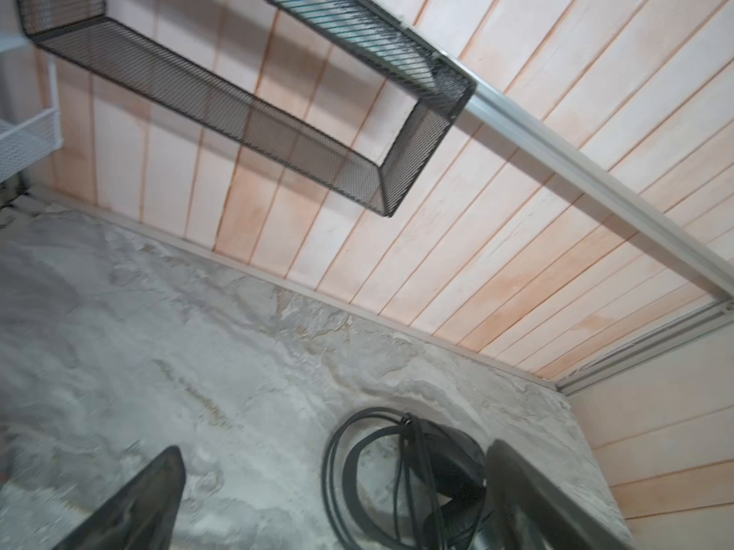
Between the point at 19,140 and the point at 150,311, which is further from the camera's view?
the point at 150,311

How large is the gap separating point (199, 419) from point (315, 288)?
12.10 inches

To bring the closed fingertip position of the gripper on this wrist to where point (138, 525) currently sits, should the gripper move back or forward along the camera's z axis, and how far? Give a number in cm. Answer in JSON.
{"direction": "back", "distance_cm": 2.2}

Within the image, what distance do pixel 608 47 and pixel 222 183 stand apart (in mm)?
513

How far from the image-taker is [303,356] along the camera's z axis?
1.552 feet

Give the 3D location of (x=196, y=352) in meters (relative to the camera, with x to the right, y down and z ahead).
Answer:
(-0.228, 0.097, 0.387)

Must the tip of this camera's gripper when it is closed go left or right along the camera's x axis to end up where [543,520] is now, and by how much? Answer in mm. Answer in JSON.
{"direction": "right", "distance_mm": 48}

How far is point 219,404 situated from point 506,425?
54.1 cm

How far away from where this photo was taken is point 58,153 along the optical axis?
40.2 cm

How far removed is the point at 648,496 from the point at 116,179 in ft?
3.674

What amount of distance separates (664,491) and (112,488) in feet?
3.077

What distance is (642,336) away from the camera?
75.3cm

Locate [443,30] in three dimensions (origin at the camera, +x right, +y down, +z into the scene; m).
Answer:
(0.083, -0.258, 0.368)

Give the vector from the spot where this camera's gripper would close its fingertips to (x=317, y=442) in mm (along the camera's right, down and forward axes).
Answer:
(-57, 158, 312)

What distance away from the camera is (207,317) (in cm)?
42.4

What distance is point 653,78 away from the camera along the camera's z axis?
16.65 inches

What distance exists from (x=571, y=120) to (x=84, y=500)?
0.681 meters

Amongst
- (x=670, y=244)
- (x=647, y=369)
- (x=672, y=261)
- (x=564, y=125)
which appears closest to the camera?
(x=564, y=125)

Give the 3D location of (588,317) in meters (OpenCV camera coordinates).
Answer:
(0.465, 0.086, 0.711)

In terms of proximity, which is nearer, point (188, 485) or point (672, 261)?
point (188, 485)

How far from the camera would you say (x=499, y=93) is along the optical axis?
37.7cm

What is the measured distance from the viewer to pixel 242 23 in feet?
1.114

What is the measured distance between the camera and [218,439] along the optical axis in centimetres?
34.2

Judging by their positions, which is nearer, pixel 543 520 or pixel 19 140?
pixel 543 520

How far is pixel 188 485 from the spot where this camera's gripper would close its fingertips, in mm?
314

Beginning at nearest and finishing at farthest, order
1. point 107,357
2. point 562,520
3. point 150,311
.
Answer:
point 562,520 → point 107,357 → point 150,311

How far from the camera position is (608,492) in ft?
2.215
